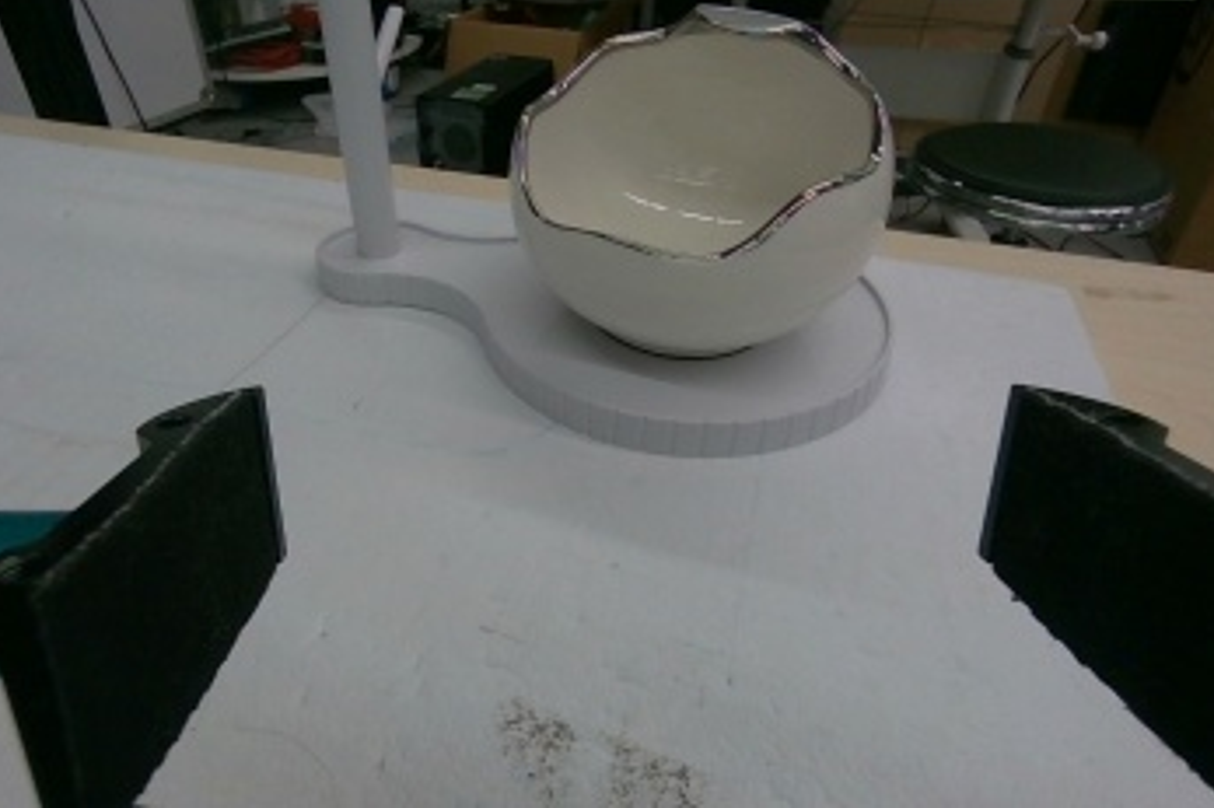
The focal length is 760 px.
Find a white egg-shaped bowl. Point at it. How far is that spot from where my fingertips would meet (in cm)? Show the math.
Where the fingertips would meet: at (609, 431), depth ≈ 11.2 cm
White egg-shaped bowl: at (701, 176), depth ≈ 31.5 cm
Ahead = object depth - fingertip depth = 31.5 - 11.2 = 20.3 cm
Right of the fingertips ≈ 5.4 cm
Down from the fingertips ≈ -9.4 cm
Straight-line distance = √(ahead² + right² + down²) = √(20.3² + 5.4² + (-9.4)²) = 23.0 cm
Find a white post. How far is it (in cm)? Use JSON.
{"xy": [362, 169], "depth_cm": 32.8}
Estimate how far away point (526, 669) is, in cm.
19.6
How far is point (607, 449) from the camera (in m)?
0.26
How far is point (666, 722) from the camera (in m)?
0.18
